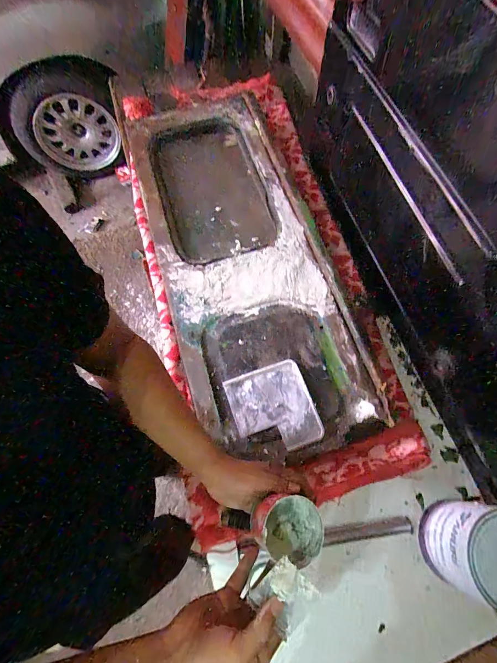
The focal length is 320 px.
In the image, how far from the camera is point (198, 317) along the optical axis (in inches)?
27.11

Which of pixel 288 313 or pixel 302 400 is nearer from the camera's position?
pixel 302 400

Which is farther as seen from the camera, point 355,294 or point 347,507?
point 355,294

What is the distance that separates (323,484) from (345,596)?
198 millimetres

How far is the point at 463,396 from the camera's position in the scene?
65.6cm

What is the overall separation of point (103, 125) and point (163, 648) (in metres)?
1.98

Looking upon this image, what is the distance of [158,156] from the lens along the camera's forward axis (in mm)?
860

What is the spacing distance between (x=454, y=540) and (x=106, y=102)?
1.91m

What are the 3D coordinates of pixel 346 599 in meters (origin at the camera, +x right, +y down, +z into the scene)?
(0.182, 0.493, 0.566)

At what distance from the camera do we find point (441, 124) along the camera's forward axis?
0.55 metres

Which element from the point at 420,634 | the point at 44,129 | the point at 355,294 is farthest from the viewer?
the point at 44,129

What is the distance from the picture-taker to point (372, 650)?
1.747 ft

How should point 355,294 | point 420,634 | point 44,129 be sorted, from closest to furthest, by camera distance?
point 420,634 < point 355,294 < point 44,129

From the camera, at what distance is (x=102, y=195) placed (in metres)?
1.75

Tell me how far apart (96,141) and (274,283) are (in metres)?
1.55

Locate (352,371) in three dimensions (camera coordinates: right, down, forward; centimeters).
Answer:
(21.1, 8.0, 63.4)

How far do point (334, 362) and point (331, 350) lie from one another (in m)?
0.03

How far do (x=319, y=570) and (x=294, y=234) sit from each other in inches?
27.01

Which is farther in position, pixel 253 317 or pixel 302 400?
pixel 253 317

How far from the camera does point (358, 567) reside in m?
0.58

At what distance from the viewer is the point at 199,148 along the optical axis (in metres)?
0.93

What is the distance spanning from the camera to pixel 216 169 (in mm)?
902

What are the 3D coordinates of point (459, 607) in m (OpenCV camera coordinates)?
(0.379, 0.495, 0.545)
